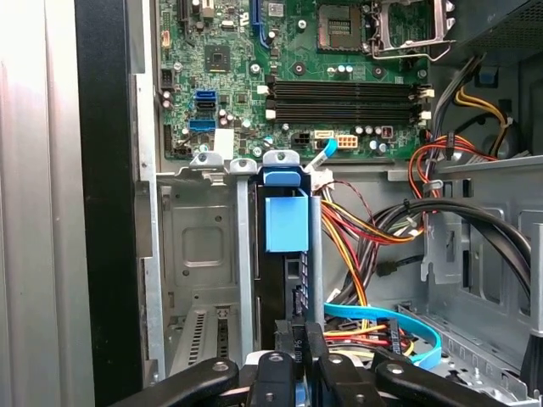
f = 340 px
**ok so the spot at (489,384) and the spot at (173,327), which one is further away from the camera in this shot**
The spot at (173,327)

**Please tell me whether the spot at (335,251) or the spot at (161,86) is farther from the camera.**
The spot at (335,251)

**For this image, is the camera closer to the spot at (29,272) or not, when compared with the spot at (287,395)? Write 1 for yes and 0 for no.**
0

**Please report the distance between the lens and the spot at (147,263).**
Approximately 0.141m

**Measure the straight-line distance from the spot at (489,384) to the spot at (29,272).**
Approximately 0.361m

